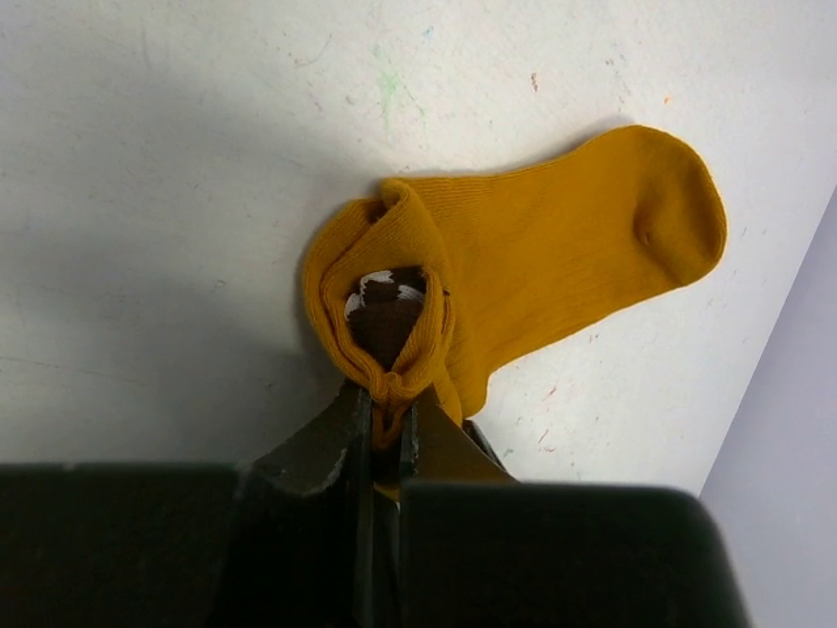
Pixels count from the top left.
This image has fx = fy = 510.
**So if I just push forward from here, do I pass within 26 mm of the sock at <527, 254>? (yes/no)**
no

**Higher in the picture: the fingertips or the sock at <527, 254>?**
the sock at <527, 254>

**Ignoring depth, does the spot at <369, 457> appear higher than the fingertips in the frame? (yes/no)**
no

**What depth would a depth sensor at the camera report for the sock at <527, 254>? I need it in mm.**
192 mm

